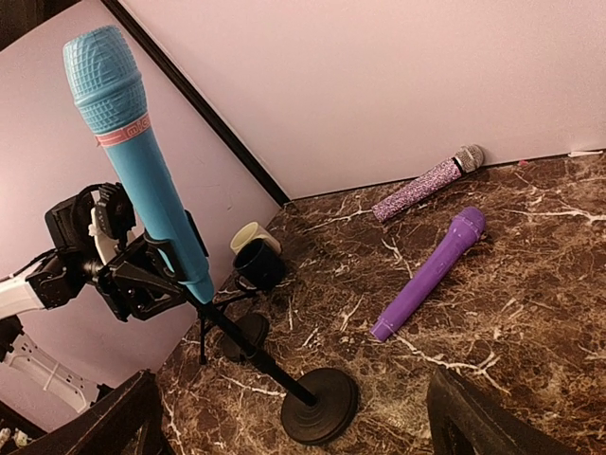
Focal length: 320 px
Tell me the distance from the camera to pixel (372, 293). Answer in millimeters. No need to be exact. around 497 mm
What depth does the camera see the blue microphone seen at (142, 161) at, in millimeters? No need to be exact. around 190 mm
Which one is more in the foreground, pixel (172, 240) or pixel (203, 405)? pixel (172, 240)
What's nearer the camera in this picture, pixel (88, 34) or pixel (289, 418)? pixel (88, 34)
